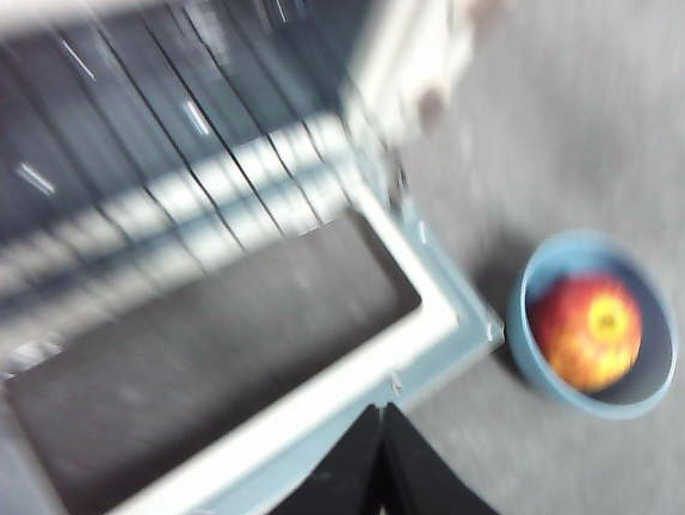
Q: What's the camera's distance to the bowl at (653, 382) in cm?
A: Around 37.1cm.
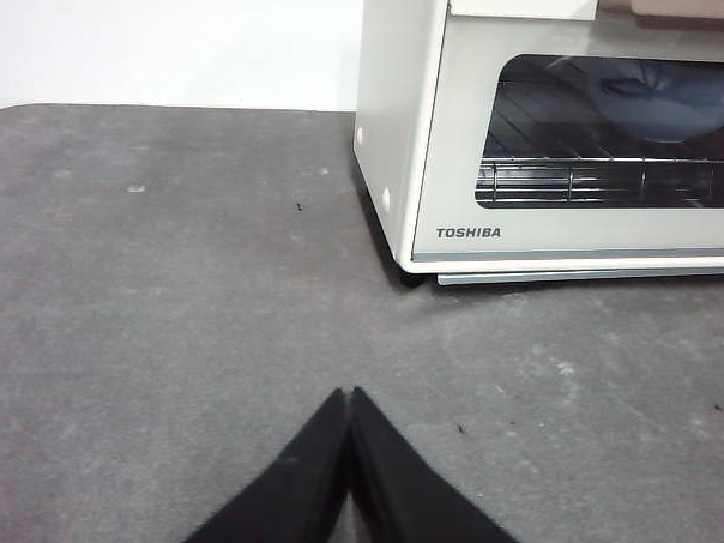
Q: What's the camera's distance to the beige handle at (676, 1) in cm?
A: Around 24.3cm.
